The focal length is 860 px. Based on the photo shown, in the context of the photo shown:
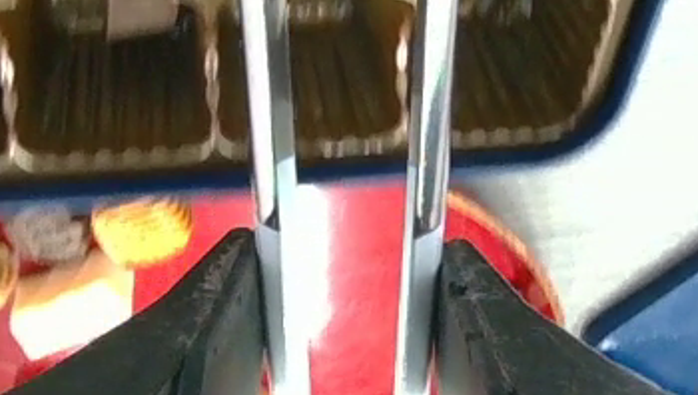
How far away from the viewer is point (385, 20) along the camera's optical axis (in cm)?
20.9

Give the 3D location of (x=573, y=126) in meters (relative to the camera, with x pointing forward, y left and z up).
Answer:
(0.205, -0.054, 0.017)

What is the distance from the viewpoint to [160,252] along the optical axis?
0.859ft

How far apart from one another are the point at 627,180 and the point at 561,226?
1.15 inches

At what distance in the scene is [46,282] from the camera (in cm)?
27.4

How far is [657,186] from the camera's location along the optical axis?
1.012 feet

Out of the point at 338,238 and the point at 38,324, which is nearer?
the point at 38,324

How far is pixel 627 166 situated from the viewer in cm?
29.9

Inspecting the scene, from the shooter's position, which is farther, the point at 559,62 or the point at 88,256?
the point at 88,256

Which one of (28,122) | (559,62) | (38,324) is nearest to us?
(28,122)

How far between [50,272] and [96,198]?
96 mm

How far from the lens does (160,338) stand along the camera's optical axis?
96 millimetres

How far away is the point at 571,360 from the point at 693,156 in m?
0.236

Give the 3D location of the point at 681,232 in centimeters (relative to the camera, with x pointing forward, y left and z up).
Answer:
(33.0, -12.8, -1.3)

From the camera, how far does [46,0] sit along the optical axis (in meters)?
0.207

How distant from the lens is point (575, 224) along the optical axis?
1.041 ft

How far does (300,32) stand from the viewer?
0.735 ft

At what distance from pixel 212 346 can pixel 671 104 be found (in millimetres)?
220

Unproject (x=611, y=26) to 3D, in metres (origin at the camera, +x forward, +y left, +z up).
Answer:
(0.186, -0.058, 0.038)

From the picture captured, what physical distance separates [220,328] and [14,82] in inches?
4.01

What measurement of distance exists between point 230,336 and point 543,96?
12.2cm

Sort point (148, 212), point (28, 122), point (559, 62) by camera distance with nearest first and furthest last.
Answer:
point (28, 122)
point (559, 62)
point (148, 212)
